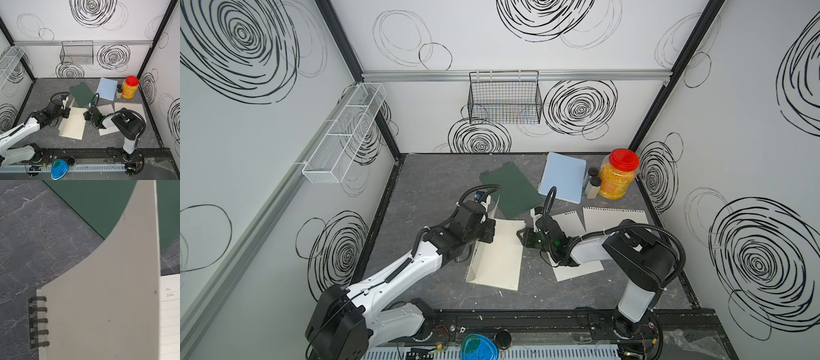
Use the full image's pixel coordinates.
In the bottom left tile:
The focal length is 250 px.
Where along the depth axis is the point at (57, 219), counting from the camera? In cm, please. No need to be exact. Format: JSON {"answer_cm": 29}
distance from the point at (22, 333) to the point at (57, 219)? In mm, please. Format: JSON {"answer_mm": 116}
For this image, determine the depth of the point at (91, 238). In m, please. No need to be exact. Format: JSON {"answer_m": 0.28}
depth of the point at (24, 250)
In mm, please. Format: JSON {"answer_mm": 280}
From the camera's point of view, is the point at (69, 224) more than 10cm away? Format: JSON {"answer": true}
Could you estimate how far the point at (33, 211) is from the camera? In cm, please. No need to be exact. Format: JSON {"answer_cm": 30}
